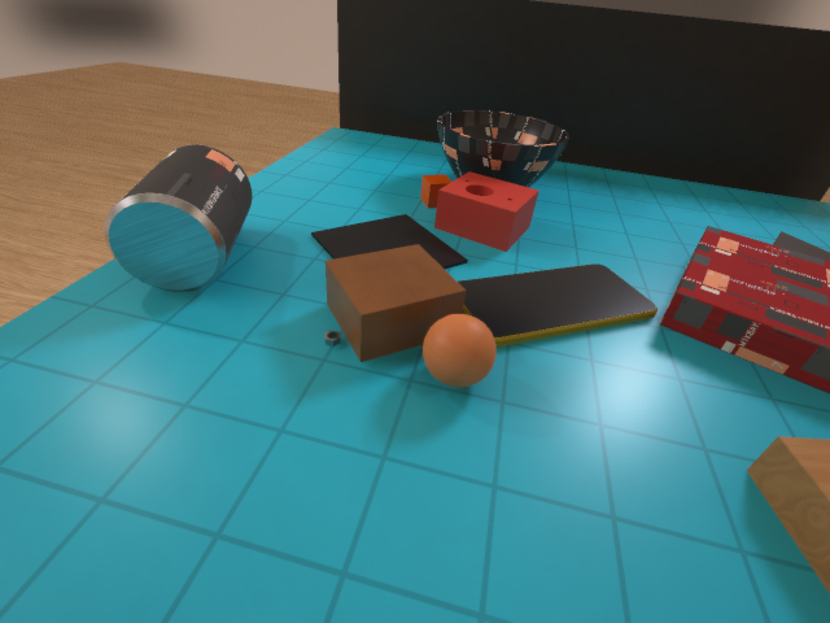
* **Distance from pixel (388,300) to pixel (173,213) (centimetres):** 14.8 cm
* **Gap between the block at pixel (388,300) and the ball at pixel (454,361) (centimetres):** 1.2 cm
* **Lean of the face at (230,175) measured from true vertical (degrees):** 38 deg
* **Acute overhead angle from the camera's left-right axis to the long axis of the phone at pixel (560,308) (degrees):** 19 deg
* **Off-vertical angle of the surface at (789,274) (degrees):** 90 deg
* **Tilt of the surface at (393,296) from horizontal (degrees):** 0 deg
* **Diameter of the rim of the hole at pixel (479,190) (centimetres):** 2.8 cm
